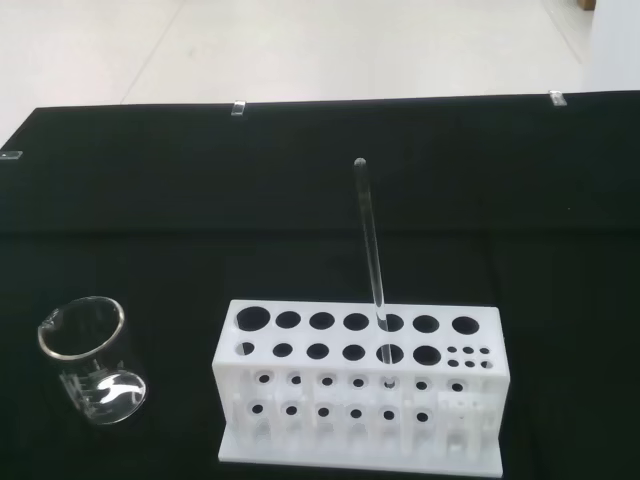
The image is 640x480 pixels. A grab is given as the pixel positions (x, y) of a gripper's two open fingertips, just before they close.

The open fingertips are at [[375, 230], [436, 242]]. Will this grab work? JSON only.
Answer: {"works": false, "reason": "finger_hits_object"}

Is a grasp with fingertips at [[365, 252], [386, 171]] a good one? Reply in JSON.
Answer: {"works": true}

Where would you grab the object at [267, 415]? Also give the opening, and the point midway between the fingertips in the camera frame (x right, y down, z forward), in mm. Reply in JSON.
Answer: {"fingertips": [[322, 201], [384, 215]], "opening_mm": 45, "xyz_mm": [20, -22, 409]}

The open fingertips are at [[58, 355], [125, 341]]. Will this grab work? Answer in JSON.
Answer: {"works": false, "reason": "too_narrow"}

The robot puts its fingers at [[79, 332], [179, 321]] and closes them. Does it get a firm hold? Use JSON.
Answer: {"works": false, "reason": "finger_hits_object"}

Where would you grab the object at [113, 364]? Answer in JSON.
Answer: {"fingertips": [[37, 373], [142, 325]]}

